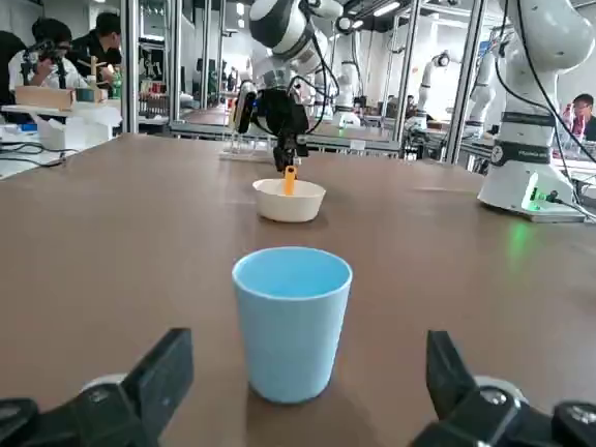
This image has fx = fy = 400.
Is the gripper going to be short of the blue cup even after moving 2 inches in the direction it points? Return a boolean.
True
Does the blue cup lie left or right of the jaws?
Left.
